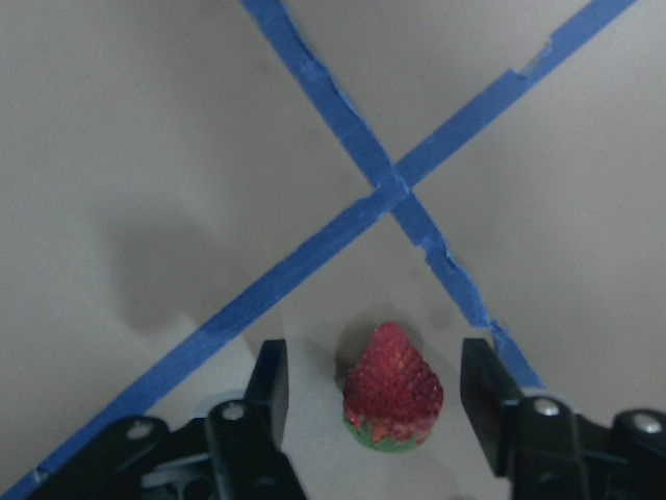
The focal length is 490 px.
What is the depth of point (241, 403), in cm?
11.3
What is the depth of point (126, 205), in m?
0.134
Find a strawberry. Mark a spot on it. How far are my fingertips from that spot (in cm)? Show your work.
Where the fingertips would meet: pixel (375, 367), depth ≈ 15.9 cm
Strawberry: pixel (393, 393), depth ≈ 14.3 cm
Forward = object depth - fingertip depth = 14.3 - 15.9 = -1.6 cm
Right of the fingertips ≈ 0.4 cm
Down from the fingertips ≈ 0.4 cm
Distance = √(forward² + right² + down²) = √((-1.6)² + 0.4² + 0.4²) = 1.7 cm
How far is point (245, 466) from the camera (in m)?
0.084
